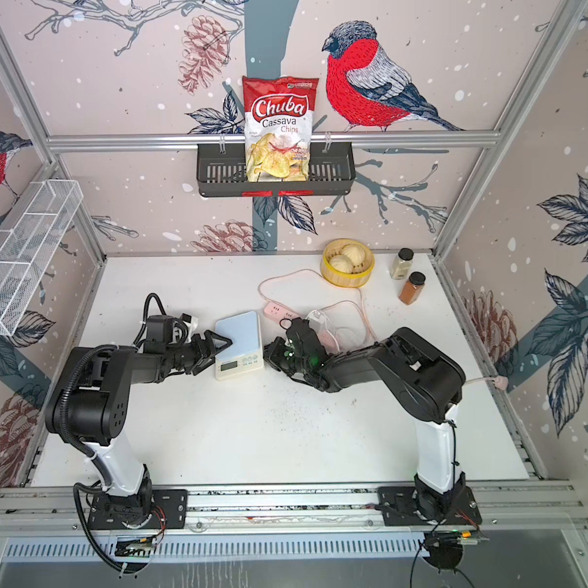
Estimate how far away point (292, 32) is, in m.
0.797
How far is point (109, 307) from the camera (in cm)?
109.9
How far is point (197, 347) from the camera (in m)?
0.860
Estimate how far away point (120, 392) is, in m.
0.501
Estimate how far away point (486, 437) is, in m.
0.837
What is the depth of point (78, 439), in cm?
51.4
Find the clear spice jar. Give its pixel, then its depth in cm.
(400, 270), 112.3 cm
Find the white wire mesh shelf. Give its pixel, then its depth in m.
(8, 283), 0.745 m
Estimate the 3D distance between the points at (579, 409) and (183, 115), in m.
1.137
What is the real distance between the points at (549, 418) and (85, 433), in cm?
98.4
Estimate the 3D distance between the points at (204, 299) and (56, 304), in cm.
42.1
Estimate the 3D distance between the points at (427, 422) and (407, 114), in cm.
77.8
